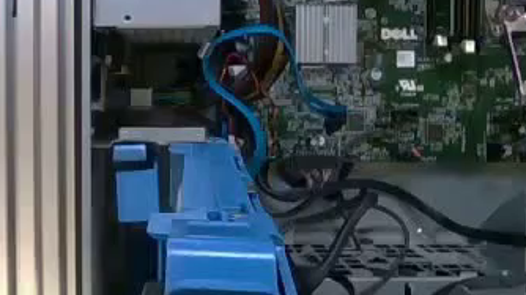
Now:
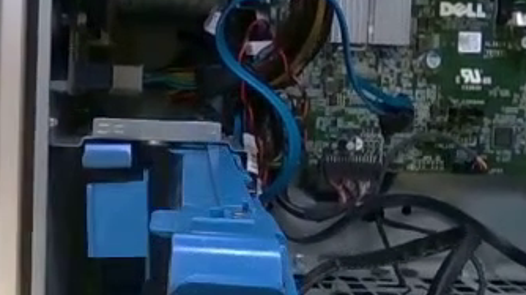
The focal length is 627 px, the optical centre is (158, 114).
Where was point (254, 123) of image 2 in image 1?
[236, 128]
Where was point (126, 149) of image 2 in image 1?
[142, 148]
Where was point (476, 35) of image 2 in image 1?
[410, 53]
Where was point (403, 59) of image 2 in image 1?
[354, 73]
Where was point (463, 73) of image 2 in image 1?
[401, 83]
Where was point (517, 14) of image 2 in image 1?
[438, 37]
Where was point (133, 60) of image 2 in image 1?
[144, 84]
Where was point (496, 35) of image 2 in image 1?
[426, 52]
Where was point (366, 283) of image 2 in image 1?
[329, 248]
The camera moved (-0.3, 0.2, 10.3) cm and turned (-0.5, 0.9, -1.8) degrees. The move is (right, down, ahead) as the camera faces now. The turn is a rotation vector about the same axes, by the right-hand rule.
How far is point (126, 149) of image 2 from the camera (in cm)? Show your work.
Same point in image 1: (142, 148)
Lens distortion: small
Corrected for the turn = (142, 148) rotated by (0.5, -0.9, 1.8) degrees = (131, 142)
Shift in y = 142 - 149 = -7 px, too small to triangulate
Estimated depth ≈ 21.2 cm
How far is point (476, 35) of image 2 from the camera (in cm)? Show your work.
Same point in image 1: (410, 53)
Lens distortion: small
Corrected for the turn = (410, 53) rotated by (0.5, -0.9, 1.8) degrees = (401, 56)
Shift in x = 401 - 476 = -75 px
Pixels from centre = 401 - 158 = 243 px
Depth = (focal length · move right - pixels from centre · move ahead) / shift = (627 · (-0.3) - 243 · 10.3) / (-75) = (-188.1 - 2502.9) / (-75) = -2691 / (-75) = 35.9 cm
